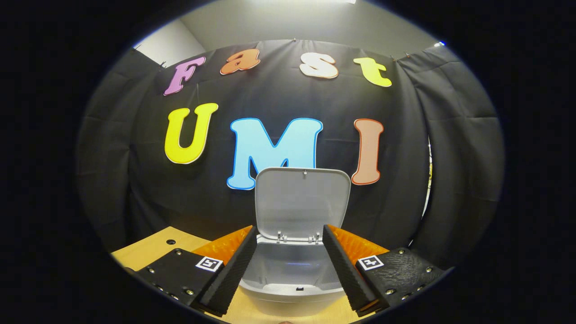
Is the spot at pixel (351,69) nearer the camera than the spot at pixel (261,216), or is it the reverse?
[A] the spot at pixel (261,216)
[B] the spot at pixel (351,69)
A

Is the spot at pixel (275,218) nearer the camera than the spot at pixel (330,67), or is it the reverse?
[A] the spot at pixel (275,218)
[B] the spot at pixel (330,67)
A

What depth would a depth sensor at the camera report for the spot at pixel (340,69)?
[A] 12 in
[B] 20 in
B

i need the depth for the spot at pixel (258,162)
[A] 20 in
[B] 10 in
A

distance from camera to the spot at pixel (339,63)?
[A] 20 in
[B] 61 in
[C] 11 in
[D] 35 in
A

